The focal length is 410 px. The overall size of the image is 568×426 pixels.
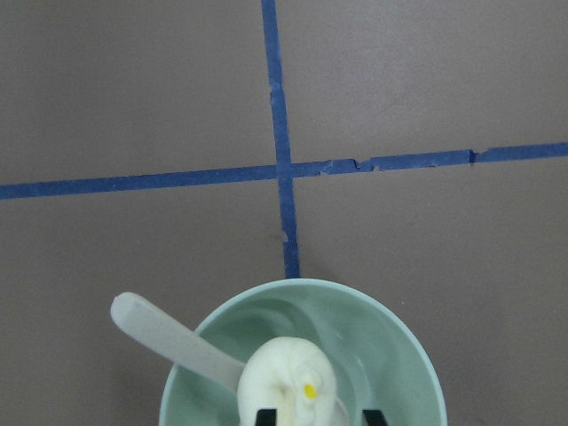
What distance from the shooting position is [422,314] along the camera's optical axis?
0.841 feet

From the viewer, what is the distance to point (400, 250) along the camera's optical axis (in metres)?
0.26

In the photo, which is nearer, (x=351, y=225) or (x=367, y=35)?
(x=351, y=225)

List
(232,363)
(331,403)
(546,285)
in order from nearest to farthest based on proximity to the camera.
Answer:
(331,403) < (232,363) < (546,285)

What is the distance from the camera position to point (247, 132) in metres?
0.28

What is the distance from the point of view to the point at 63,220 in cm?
26.7

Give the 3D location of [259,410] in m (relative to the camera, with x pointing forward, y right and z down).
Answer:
(0.162, -0.010, 0.079)

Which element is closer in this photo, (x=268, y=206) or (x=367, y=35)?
(x=268, y=206)

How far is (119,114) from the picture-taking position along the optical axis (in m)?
0.28

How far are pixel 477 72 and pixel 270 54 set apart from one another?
0.475 feet

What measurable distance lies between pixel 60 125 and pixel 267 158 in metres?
0.14

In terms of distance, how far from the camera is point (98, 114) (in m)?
0.28

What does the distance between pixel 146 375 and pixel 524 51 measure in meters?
0.33

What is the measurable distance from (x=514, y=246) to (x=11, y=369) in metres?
0.32

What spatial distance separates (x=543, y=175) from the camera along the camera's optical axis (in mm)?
272

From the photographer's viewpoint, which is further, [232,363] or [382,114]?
[382,114]

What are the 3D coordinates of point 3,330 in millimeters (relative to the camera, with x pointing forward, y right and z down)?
(255, -176, 74)

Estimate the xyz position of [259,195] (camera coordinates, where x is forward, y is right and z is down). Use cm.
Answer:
(27.0, -1.7, -1.1)

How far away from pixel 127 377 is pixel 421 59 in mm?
285

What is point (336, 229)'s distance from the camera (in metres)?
0.27

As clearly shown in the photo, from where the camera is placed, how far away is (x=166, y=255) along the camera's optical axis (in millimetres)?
263

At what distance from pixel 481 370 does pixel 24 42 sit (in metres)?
0.38

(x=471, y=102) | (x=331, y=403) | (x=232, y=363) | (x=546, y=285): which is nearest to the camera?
(x=331, y=403)
